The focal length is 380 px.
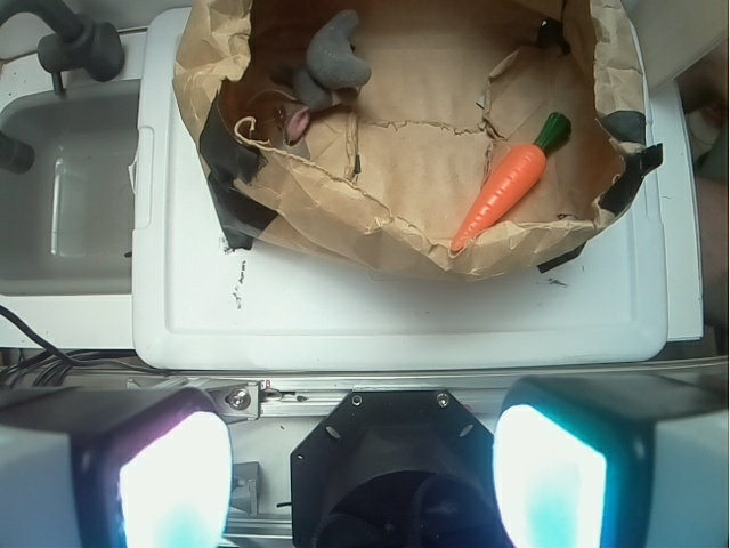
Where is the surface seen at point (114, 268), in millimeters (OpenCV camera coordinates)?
(-206, -9, 325)

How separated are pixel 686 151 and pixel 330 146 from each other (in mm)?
293

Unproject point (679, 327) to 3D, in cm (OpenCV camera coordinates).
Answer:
(25.9, 3.7, 27.2)

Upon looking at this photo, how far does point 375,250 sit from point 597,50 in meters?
0.161

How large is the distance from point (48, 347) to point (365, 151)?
0.303 meters

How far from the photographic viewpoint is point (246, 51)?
189 millimetres

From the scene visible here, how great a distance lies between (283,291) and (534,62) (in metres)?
0.266

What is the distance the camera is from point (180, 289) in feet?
0.944

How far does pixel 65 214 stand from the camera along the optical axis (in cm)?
33.3

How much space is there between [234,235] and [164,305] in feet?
0.255

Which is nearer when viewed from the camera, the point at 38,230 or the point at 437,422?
the point at 437,422

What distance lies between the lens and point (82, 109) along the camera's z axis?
318mm

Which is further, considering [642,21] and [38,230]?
[38,230]

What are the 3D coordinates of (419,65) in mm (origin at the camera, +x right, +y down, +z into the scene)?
(57, -170, 293)

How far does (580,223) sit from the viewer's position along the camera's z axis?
0.165 m

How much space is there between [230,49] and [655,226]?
324 mm

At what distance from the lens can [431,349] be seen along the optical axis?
278 millimetres

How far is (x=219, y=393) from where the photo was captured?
0.901 ft

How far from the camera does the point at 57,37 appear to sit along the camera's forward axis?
0.264 m

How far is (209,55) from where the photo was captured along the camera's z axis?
0.189 m
